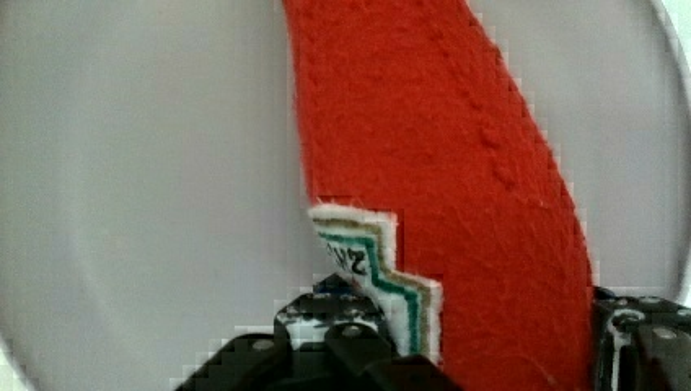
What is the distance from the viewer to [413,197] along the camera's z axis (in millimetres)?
130

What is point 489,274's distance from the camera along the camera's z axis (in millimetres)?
128

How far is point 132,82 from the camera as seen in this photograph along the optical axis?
0.171 metres

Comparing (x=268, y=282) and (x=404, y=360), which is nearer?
(x=404, y=360)

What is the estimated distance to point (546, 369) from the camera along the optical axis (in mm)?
127

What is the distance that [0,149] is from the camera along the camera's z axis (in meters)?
0.170

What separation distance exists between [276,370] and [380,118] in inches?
2.71

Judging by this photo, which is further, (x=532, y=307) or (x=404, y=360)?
(x=532, y=307)

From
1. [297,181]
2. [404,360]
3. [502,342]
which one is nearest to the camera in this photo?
[404,360]

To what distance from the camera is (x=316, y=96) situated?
0.442 ft

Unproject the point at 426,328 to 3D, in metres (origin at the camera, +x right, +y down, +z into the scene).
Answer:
(0.018, 0.034, 0.125)

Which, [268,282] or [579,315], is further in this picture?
[268,282]

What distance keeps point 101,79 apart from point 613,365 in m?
0.176

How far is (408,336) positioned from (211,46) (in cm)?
11.4

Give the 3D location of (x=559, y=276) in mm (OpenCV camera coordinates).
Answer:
(53, 22, 129)

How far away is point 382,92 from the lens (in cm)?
13.4

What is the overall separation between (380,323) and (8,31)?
0.490 ft

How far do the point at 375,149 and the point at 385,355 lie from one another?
2.17 inches

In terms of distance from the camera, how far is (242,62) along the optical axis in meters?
0.171

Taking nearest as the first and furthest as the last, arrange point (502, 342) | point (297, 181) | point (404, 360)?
point (404, 360)
point (502, 342)
point (297, 181)

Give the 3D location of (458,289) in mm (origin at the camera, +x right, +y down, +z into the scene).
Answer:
(27, 25, 128)

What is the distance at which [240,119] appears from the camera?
0.174 meters
